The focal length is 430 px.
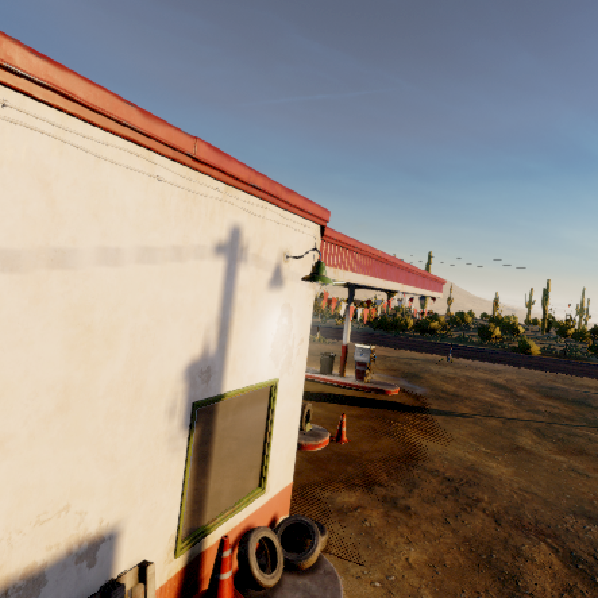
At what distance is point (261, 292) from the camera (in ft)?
17.7

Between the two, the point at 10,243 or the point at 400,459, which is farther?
the point at 400,459

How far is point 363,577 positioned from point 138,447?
3.96 meters

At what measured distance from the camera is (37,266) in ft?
9.63

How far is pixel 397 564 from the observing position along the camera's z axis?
6.25m

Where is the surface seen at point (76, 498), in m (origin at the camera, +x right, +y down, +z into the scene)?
(-1.66, 1.50, 3.44)

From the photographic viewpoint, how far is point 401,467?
9.85 m

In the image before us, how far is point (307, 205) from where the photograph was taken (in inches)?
237

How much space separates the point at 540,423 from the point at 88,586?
48.6ft

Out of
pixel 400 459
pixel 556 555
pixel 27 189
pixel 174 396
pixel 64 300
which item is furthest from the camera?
pixel 400 459

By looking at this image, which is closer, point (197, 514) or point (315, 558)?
point (197, 514)

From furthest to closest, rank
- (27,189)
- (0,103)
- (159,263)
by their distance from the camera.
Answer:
(159,263) → (27,189) → (0,103)

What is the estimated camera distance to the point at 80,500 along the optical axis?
137 inches

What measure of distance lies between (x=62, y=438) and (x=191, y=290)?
1605mm

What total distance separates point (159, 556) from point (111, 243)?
3.07 meters

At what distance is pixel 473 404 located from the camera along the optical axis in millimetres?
16230

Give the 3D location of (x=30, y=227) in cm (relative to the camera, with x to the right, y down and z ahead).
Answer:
(-170, -46, 286)

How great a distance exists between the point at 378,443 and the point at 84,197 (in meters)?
9.91

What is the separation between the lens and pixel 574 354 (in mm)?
33802

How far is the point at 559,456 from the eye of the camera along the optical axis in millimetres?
11354

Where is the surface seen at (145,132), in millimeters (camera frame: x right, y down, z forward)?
(-1193, -1306, 3435)

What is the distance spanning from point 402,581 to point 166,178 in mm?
5913

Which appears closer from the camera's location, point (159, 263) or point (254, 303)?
point (159, 263)
